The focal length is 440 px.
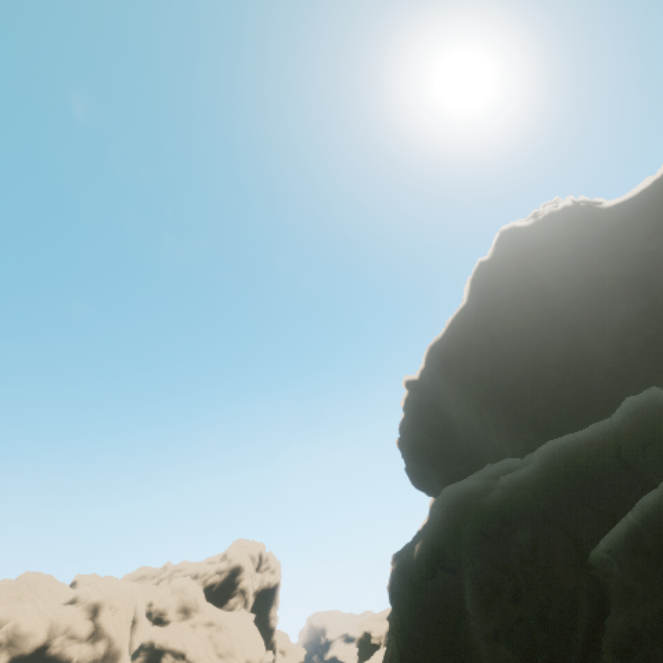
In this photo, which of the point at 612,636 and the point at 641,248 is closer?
the point at 612,636

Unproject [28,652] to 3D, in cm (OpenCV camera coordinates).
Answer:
(-4691, 4957, 6764)

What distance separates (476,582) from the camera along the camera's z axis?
74.8 feet

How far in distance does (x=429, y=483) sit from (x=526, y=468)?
3354 cm

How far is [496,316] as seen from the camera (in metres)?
41.3

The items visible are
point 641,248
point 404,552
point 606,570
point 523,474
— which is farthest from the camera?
point 641,248

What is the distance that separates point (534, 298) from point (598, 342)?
623cm

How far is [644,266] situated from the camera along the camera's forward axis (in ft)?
127

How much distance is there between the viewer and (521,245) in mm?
43643

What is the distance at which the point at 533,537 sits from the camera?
22.1 m

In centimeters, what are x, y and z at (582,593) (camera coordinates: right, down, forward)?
(1152, 1208, 2100)

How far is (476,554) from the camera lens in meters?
23.7

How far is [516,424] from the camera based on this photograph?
3886 centimetres

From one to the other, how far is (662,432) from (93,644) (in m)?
84.0

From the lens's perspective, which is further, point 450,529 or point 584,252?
point 584,252

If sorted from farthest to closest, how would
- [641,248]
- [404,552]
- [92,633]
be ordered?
1. [92,633]
2. [641,248]
3. [404,552]

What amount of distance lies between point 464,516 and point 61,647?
7545 cm

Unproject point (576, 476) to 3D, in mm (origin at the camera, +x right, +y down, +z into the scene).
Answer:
(13025, 7752, 24174)

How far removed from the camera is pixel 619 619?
58.6 ft

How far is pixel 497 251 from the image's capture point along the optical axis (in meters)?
44.7

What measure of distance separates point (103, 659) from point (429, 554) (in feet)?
232

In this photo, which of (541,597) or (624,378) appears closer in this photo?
(541,597)

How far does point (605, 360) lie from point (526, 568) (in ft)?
75.2
